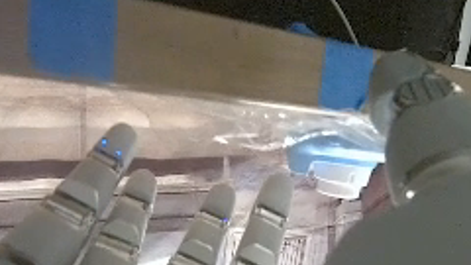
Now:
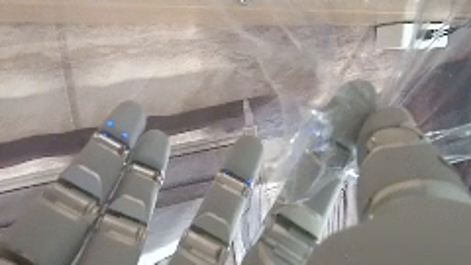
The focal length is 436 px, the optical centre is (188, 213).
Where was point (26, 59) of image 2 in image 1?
[51, 100]
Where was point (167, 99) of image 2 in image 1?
[160, 146]
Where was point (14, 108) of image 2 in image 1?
[35, 136]
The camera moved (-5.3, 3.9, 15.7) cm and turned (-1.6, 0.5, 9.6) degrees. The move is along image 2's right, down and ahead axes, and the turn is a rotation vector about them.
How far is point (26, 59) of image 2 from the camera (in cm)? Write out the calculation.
Match in image 1: (51, 100)
Lens distortion: small, but non-square pixels can throw off triangulation
Depth ≈ 64.3 cm
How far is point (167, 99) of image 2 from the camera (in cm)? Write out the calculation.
Match in image 1: (160, 146)
Lens distortion: small, but non-square pixels can throw off triangulation
Depth ≈ 74.3 cm
